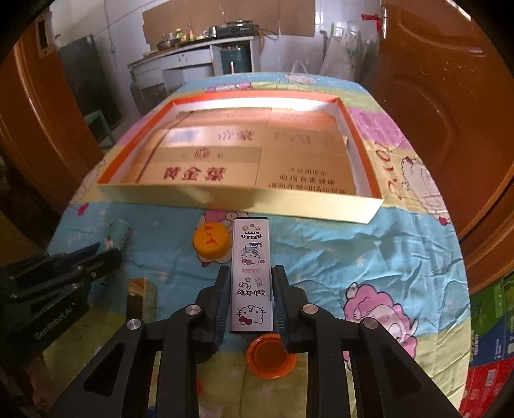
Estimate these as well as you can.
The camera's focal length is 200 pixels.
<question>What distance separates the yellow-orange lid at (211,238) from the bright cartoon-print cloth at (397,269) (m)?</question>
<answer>0.16 meters</answer>
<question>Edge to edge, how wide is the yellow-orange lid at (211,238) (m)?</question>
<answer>0.03 meters</answer>
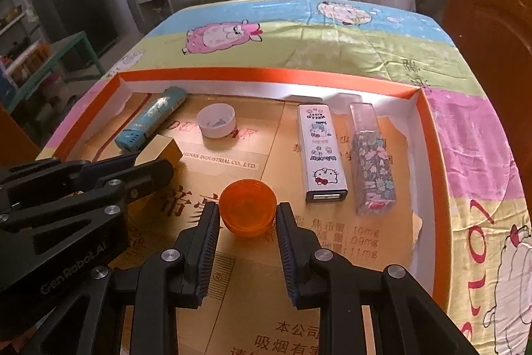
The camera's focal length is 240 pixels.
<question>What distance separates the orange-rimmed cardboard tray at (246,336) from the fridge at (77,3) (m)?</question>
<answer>2.74 meters</answer>
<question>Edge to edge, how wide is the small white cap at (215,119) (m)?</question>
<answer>0.03 meters</answer>
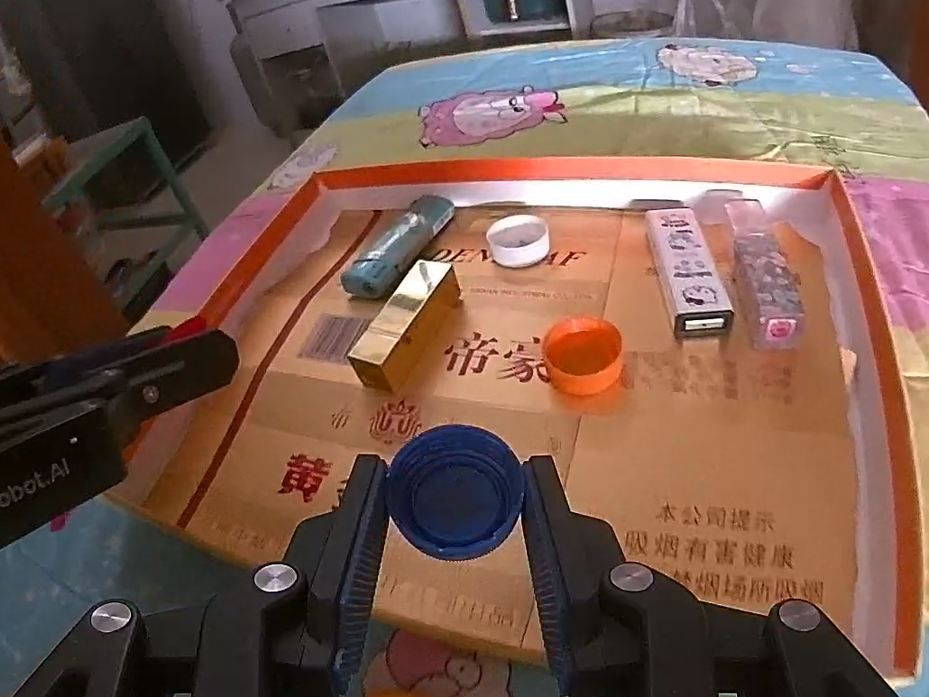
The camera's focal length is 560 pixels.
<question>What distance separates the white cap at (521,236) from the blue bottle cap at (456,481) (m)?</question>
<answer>0.17 meters</answer>
